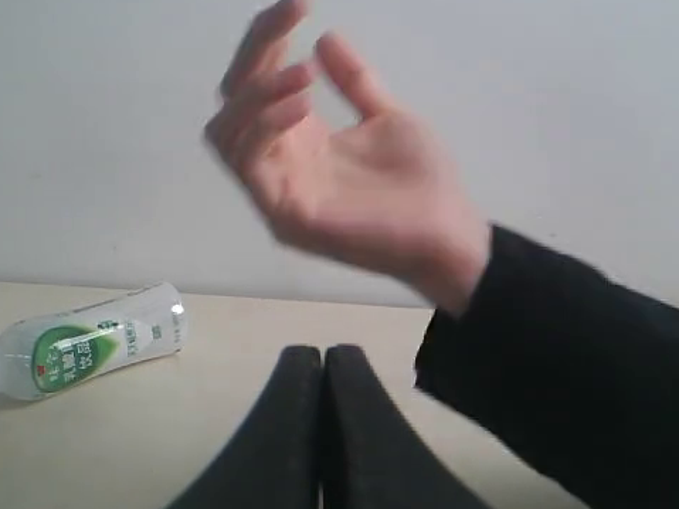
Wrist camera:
Distance of the spot at pixel <553, 162> relative to the spot at pixel <666, 373>? (in cm)
~40.4 centimetres

Distance of the spot at pixel <430, 41> relative to the spot at pixel <322, 204>? (in cm)
~38.5 centimetres

Distance of the spot at pixel <236, 192> relative to the spot at pixel <666, 316>? (in cm)
~48.5 centimetres

please estimate depth for the spot at pixel <430, 41>
(in cm)
~61.7 centimetres

